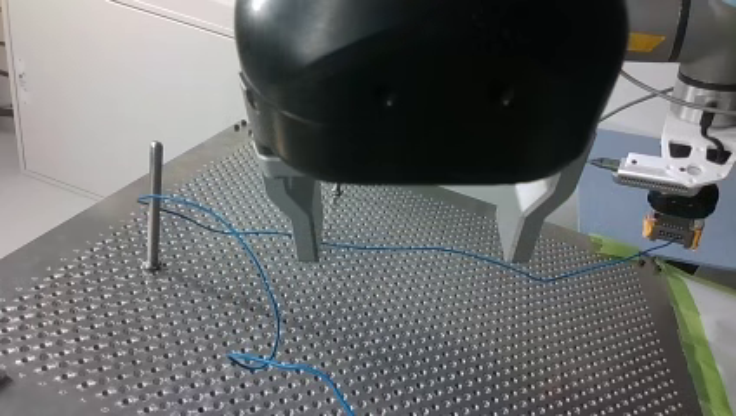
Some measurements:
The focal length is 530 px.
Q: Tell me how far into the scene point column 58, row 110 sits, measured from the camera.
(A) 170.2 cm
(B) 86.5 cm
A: A
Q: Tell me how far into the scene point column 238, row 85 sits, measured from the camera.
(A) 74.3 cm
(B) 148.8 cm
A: B
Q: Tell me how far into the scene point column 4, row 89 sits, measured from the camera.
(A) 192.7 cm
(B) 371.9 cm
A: A
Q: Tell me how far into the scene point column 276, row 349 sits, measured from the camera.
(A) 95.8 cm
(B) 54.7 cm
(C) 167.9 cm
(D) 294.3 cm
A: B
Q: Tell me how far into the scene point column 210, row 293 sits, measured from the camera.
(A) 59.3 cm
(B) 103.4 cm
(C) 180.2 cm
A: A
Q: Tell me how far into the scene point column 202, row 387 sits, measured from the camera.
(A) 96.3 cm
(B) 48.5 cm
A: B
